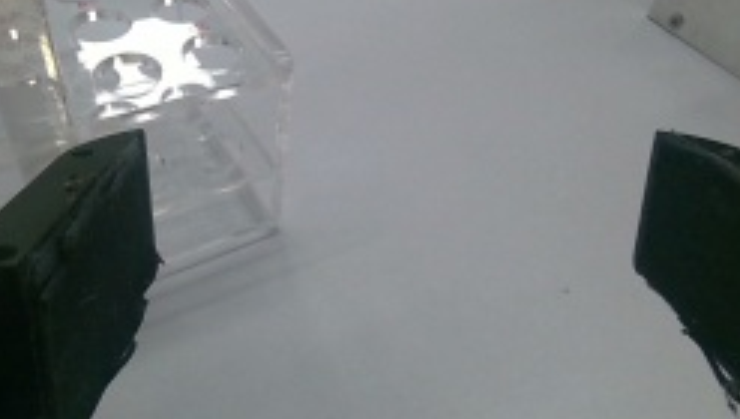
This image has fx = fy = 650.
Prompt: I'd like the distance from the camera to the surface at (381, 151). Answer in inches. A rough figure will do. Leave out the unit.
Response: 10

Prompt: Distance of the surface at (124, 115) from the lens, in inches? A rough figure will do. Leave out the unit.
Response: 6

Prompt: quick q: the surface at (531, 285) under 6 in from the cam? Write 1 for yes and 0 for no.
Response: 0

